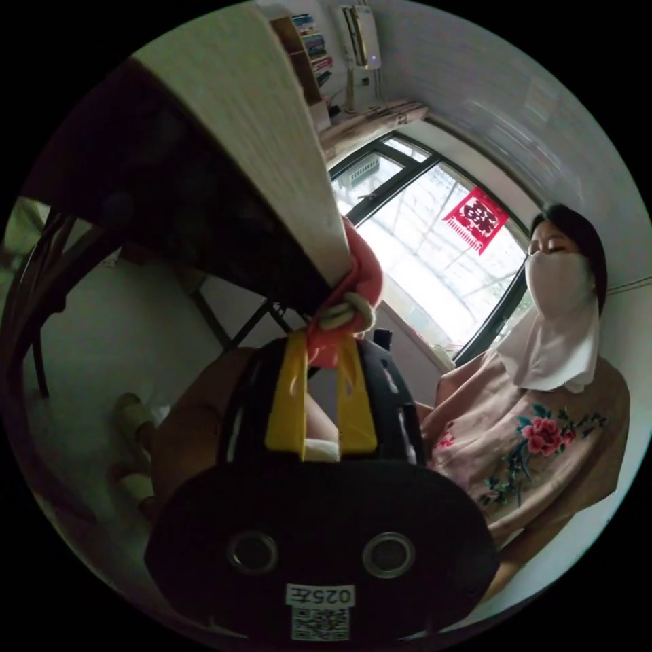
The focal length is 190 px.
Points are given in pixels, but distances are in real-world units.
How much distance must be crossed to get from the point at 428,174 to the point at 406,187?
32.8cm

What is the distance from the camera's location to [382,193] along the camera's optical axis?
1.36 meters

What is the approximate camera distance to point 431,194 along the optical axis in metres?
1.34

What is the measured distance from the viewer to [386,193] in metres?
1.35

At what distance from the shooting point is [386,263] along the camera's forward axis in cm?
148.2

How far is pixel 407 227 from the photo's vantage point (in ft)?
4.67

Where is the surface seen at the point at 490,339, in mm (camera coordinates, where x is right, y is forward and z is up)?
(1275, 1193, -49)

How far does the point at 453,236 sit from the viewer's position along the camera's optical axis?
52.48 inches

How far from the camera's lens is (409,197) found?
4.523ft

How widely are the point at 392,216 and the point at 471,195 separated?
859 millimetres

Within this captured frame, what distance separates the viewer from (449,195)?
51.50 inches

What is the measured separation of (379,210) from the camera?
1433 mm

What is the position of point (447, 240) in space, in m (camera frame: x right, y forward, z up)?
(1.017, 1.357, 0.800)

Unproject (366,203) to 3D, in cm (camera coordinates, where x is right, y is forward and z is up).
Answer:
(31.0, 139.3, 110.6)
